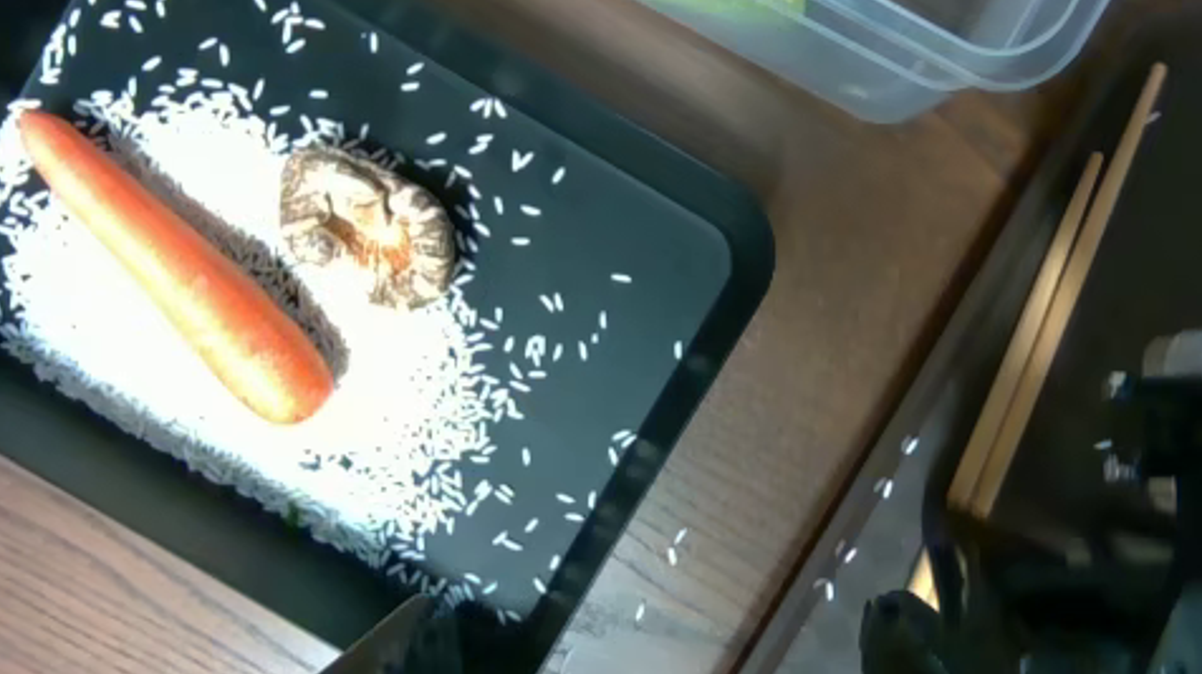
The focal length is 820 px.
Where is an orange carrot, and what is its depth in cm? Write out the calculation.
Location: (256, 347)
Edge pixels: (21, 114), (317, 411)
Span in the image = sqrt((317 - 21)^2 + (411 - 114)^2) = 419 px
True span: about 14.0 cm
Distance = focal length * true span / span in the image = 820 * 14.0 / 419 = 27.4 cm
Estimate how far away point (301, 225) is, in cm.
26.1
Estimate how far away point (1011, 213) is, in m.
0.288
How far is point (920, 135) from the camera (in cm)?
28.8
